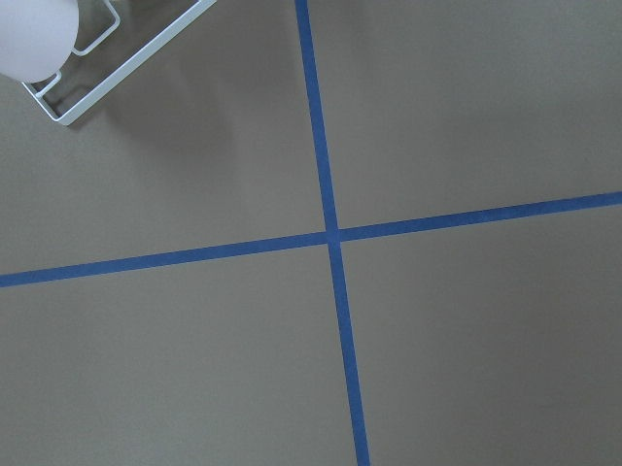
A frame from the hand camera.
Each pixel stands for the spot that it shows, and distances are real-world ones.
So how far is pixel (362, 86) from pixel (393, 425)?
27.5cm
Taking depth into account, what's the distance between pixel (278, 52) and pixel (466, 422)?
33.6cm
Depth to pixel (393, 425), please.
36.1cm
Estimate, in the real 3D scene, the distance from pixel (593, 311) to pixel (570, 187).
9.9cm
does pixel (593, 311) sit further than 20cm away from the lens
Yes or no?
Yes
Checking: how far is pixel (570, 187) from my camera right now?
35.9cm
